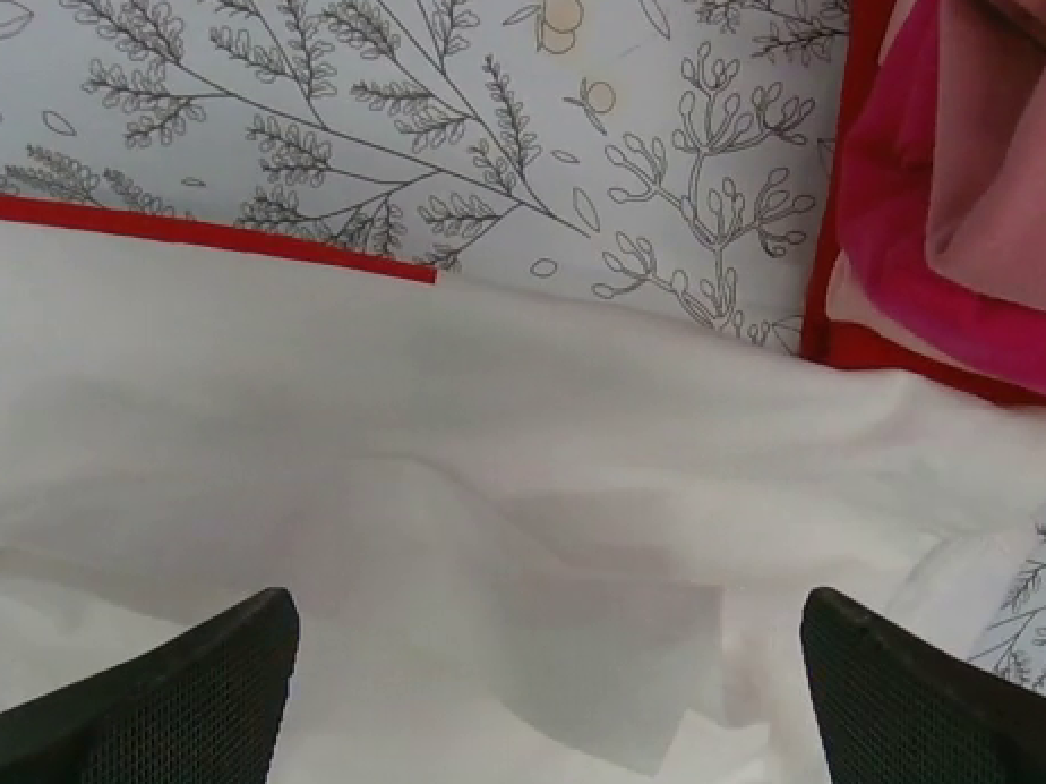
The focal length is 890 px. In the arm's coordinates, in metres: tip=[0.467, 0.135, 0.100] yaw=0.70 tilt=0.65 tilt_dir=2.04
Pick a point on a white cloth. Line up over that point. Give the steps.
White cloth: at (551, 522)
Going straight down, the gripper lands at: (495, 491)
Error right in the image ≈ 0.015 m
Error up in the image ≈ -0.009 m
Image right, in the arm's axes = (cos(yaw), sin(yaw)) = (cos(0.70), sin(0.70)) = (0.765, 0.644)
Image up, in the arm's axes = (-sin(yaw), cos(yaw)) = (-0.644, 0.765)
Move = error right × image right + error up × image up = 0.015 × (0.765, 0.644) + (-0.009) × (-0.644, 0.765) = (0.017, 0.003) m
Goal = tip + move = (0.467, 0.135) + (0.017, 0.003) = (0.484, 0.138) m
Distance to move = √(0.017² + 0.003²) = 0.017 m
Lined up to begin with (within 0.02 m)? 0.017 < 0.02, so yes
